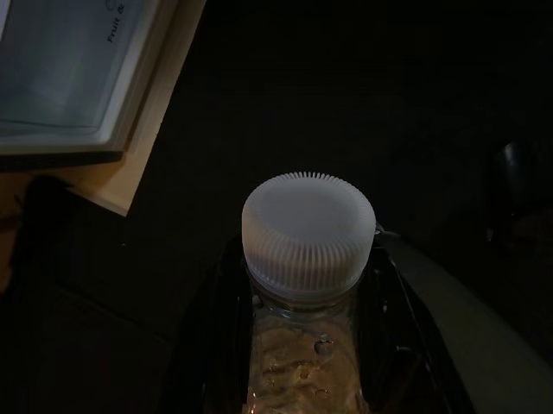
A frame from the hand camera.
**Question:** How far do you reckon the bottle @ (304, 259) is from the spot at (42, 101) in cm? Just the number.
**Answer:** 51.8

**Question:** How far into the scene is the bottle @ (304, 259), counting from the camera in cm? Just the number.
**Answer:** 6.8

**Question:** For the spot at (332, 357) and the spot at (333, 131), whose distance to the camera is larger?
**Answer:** spot at (333, 131)

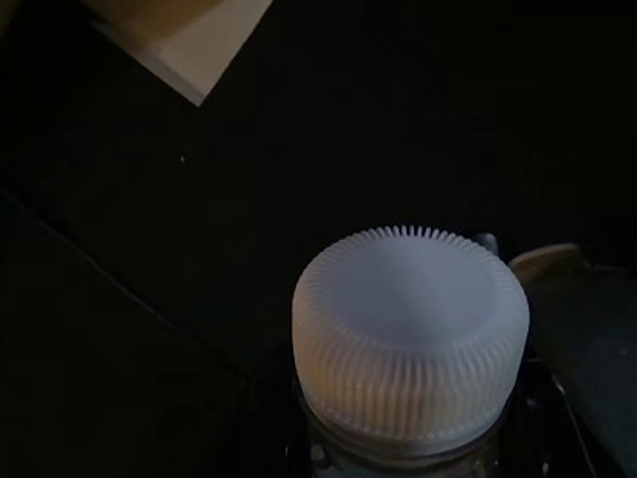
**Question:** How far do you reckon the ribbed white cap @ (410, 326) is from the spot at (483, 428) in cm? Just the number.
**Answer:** 1.6

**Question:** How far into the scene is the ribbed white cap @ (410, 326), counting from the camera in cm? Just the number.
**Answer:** 7.0

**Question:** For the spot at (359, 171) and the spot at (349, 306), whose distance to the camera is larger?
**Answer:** spot at (359, 171)

